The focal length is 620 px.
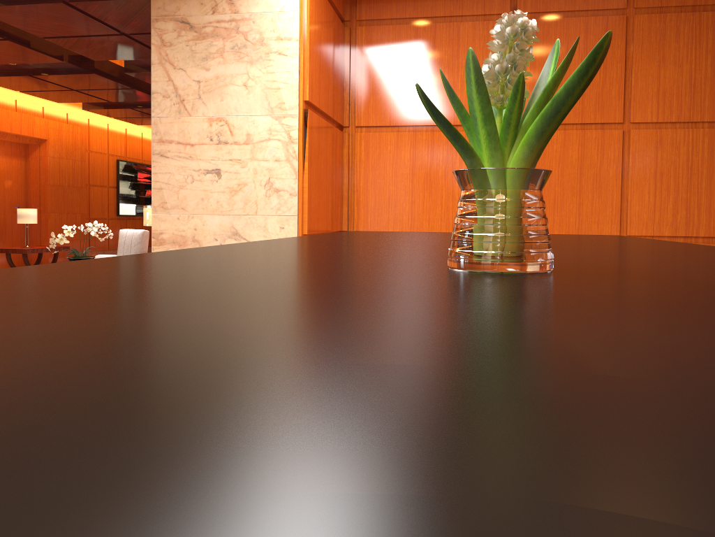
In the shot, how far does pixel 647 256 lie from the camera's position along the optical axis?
88 centimetres

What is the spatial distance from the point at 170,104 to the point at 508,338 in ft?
12.6

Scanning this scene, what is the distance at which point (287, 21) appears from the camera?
3652 mm

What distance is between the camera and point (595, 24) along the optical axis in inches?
173

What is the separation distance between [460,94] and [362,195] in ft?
3.44

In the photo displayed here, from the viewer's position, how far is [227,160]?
3752 mm

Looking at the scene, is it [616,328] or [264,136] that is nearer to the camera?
[616,328]

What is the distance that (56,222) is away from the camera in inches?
526

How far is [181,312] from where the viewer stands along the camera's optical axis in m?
0.33

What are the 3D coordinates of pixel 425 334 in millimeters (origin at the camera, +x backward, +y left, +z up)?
(-277, -31, -41)

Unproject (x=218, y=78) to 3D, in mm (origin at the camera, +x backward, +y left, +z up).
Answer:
(-3742, 842, 997)

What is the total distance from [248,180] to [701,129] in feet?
10.3

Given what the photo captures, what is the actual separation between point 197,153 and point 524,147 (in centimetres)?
342

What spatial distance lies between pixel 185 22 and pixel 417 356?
155 inches

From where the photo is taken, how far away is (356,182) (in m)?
4.75

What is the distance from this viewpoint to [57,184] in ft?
43.9

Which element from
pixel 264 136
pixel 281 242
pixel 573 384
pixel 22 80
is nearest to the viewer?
pixel 573 384

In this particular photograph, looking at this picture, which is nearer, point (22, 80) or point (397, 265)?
point (397, 265)

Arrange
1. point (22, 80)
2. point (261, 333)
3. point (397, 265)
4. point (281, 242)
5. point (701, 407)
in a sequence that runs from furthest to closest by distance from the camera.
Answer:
point (22, 80), point (281, 242), point (397, 265), point (261, 333), point (701, 407)

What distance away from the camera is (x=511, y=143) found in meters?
0.61

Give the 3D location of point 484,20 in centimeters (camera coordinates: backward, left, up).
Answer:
(-455, -94, 164)

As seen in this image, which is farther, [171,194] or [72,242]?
[72,242]

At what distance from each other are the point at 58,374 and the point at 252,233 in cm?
358
